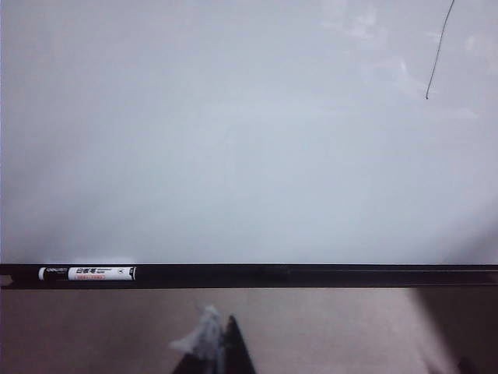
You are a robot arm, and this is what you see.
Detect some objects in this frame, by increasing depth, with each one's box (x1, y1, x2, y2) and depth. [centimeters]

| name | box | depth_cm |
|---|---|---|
| whiteboard | [1, 0, 498, 264] | 37.0 |
| whiteboard marker | [38, 266, 136, 280] | 42.1 |

